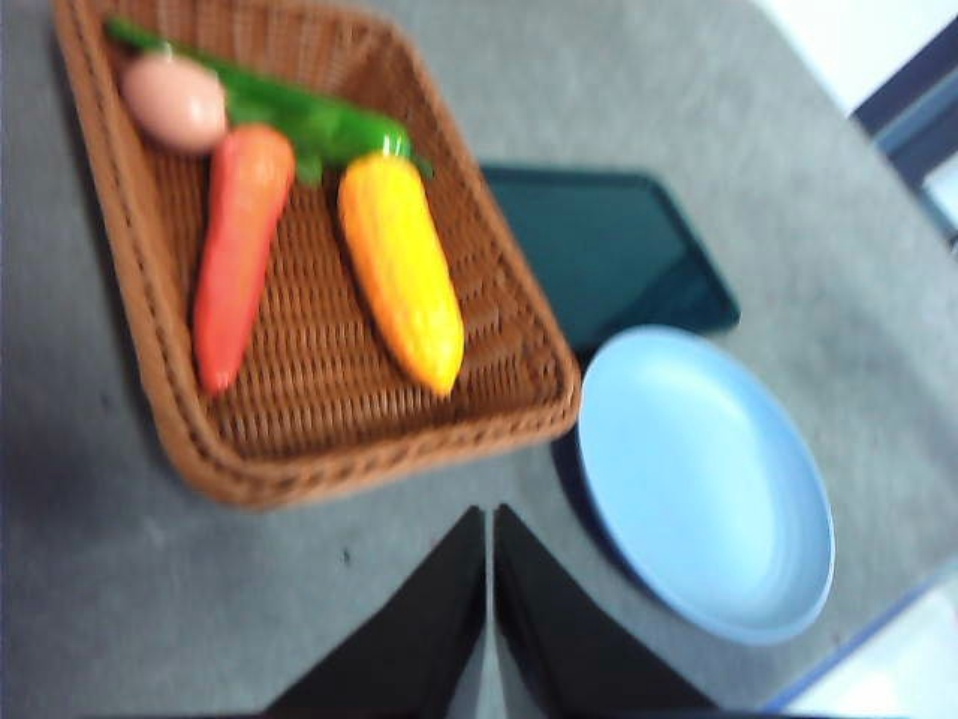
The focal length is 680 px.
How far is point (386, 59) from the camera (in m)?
0.45
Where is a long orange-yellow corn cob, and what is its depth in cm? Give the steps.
Location: (401, 270)
Endpoints: (366, 156), (440, 397)
Apparent size = √((440 - 366)² + (397 - 156)²) = 252 px
True size ≈ 14.1 cm
Depth = focal length × true size / apparent size = 680 × 14.1 / 252 = 38.0 cm
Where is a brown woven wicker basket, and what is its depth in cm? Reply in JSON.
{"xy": [373, 450], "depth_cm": 27.7}
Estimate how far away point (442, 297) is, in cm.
35.2
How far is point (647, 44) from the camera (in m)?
0.79
